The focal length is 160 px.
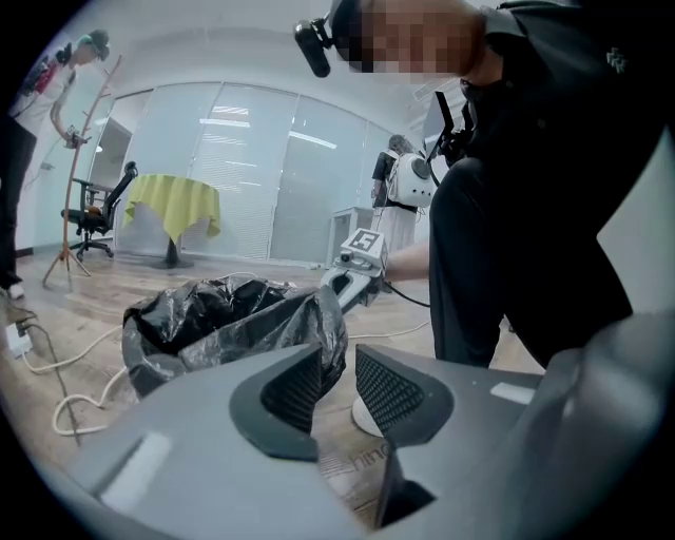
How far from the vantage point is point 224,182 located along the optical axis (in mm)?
1546

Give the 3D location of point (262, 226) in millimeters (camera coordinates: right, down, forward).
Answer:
(-911, -518, 1824)

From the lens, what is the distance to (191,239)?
4.935ft

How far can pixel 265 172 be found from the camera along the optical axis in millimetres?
1704

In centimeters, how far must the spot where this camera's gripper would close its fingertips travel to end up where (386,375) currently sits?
4.5

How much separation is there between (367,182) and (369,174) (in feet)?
0.494

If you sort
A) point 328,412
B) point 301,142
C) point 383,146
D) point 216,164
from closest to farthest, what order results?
point 328,412 → point 216,164 → point 301,142 → point 383,146

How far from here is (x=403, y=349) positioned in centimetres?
56.8

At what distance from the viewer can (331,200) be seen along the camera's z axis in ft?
6.825

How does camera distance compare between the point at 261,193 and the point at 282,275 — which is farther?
the point at 261,193

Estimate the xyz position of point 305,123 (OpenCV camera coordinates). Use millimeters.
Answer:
(-421, -1994, 1721)

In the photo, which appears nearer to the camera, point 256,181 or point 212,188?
point 212,188

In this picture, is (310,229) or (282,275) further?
(310,229)

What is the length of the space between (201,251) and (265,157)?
55.09 inches

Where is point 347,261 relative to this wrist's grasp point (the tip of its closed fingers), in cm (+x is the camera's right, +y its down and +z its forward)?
(1.6, -6.8, 21.1)

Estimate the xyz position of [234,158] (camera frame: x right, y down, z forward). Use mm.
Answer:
(-1244, -1348, 1525)

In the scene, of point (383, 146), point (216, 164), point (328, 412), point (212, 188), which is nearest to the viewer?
point (328, 412)

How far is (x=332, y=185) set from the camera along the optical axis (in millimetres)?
2040

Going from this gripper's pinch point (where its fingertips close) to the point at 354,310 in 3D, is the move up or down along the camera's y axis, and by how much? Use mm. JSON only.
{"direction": "down", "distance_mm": 193}

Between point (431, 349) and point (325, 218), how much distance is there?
191.3cm

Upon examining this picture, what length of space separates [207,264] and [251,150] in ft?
4.839

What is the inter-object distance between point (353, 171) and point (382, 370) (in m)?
2.518

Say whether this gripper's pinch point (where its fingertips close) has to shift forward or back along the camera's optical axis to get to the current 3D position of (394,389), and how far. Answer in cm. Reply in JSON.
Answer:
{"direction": "back", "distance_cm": 4.8}

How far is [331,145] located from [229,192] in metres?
1.512

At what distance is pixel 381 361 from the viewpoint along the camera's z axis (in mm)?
75

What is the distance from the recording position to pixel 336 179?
6.714 ft

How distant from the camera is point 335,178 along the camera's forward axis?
204.0 centimetres
